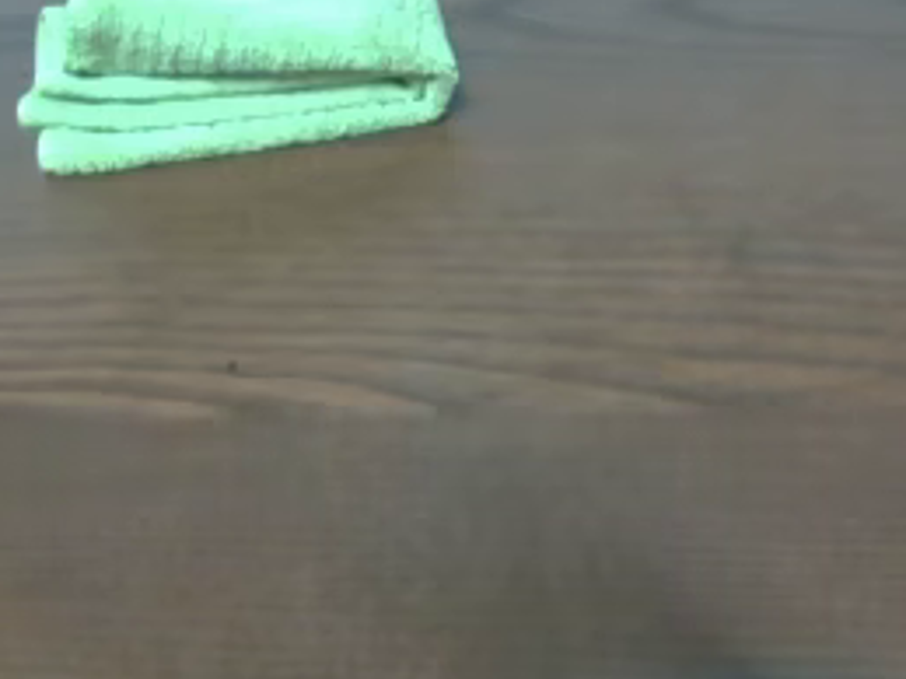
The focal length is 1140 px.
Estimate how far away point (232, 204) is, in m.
0.410
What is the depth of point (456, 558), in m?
0.286
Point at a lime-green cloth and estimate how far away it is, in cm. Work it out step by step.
Position in the image: (271, 54)
Edges: (35, 80), (444, 23)
Size in pixels = sqrt((444 - 35)^2 + (80 - 23)^2) = 413 px
Physical size: about 15.4 cm
Depth = focal length * physical size / size in pixels = 1140 * 15.4 / 413 = 42.5 cm
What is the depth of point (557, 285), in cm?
36.3
